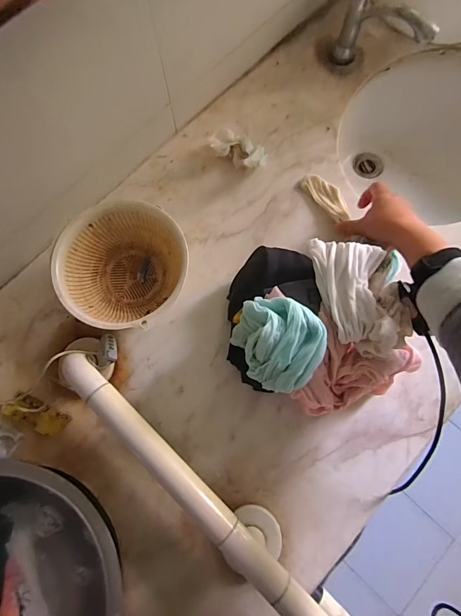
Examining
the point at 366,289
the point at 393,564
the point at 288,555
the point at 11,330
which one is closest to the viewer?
the point at 366,289

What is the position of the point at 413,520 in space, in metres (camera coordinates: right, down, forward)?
(0.609, 0.706, 1.170)

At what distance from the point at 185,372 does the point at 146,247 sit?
0.633ft

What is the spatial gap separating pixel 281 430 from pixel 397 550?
1.067 m

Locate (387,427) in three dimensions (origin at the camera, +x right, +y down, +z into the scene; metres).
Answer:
(0.215, 0.163, 0.481)

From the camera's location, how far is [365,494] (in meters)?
0.462

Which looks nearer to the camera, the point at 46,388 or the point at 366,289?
the point at 366,289

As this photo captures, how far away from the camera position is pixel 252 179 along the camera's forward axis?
0.569 m

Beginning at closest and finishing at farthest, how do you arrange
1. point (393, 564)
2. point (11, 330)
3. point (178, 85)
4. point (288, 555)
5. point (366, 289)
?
point (366, 289) < point (288, 555) < point (11, 330) < point (178, 85) < point (393, 564)

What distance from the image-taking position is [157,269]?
0.522 meters

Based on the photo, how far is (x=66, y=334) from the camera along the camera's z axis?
0.511m

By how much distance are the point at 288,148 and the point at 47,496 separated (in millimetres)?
631

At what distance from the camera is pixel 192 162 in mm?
580

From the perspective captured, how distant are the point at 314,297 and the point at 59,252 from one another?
33.9 cm

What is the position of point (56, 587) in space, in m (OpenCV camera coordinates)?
(-0.234, 0.376, 0.473)

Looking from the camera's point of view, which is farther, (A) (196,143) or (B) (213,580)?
(A) (196,143)

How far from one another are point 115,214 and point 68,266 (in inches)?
3.80

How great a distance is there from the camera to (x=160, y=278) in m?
0.519

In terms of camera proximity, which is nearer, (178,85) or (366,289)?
(366,289)

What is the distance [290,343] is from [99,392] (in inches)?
9.32

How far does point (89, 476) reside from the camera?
467 mm

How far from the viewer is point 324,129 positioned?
0.595 meters

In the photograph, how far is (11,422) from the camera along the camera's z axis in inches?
18.78
